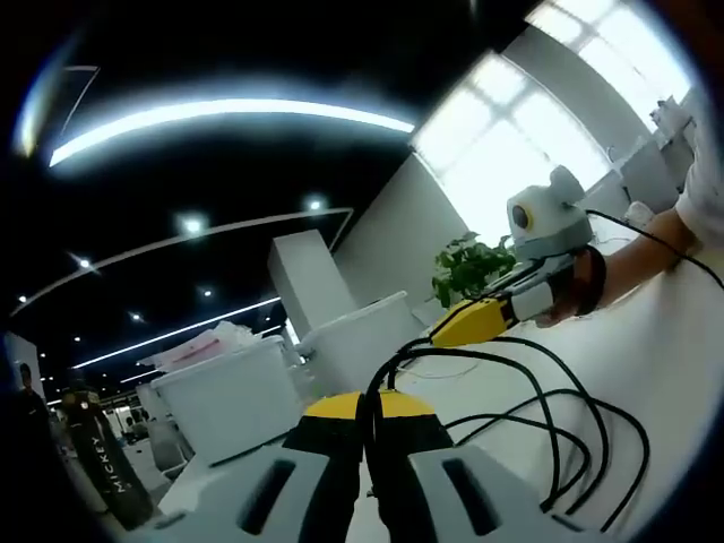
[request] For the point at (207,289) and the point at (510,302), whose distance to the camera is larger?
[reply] point at (207,289)
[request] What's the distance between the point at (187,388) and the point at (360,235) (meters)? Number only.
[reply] 3.82
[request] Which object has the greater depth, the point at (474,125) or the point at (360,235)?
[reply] point at (360,235)
